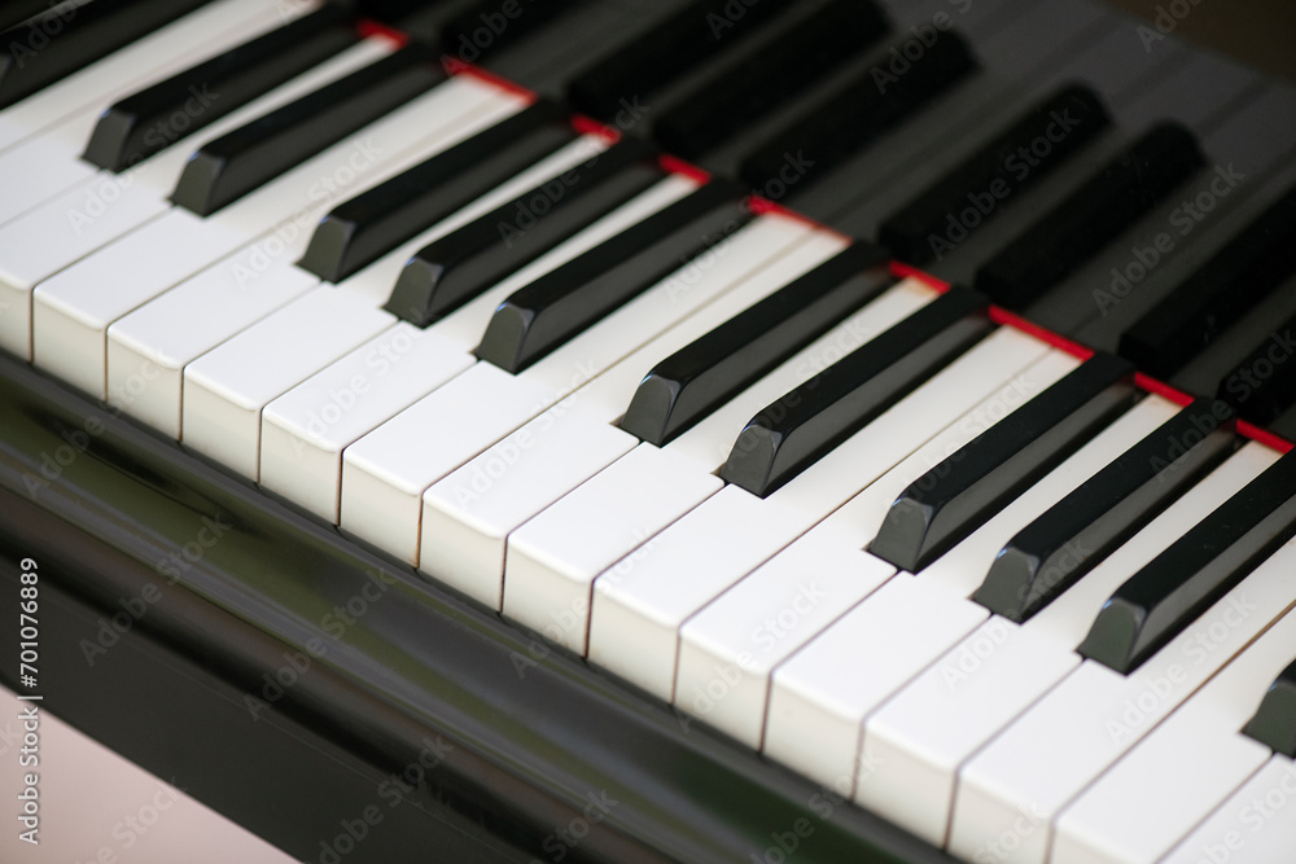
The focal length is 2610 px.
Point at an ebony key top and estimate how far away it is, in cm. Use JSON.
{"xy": [432, 191], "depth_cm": 69.5}
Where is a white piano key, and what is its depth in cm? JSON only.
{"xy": [604, 406], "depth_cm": 64.0}
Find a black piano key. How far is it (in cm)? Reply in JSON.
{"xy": [519, 233], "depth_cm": 68.4}
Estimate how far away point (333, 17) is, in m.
0.76
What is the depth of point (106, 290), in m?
0.66
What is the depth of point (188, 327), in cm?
65.1
